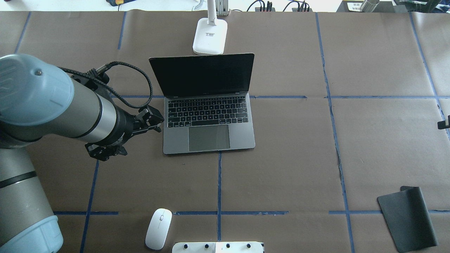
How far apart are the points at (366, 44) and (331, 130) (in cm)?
41.5
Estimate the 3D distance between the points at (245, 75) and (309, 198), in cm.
48.7
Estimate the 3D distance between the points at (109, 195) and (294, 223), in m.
0.577
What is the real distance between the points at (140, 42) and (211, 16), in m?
0.300
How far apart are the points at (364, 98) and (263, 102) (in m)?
0.369
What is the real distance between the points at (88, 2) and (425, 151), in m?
1.555
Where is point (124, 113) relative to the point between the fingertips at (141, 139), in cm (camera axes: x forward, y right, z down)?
-13.8, 1.9, -5.3
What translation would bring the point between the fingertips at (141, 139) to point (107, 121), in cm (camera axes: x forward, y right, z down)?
-19.7, 1.6, -3.8
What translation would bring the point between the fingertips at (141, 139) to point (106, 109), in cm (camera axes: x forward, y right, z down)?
-20.1, 1.7, -5.5
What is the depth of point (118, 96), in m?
0.391
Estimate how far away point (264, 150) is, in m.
0.827
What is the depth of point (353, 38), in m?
0.993
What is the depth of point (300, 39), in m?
0.987
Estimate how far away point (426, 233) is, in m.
0.735
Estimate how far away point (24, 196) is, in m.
0.298
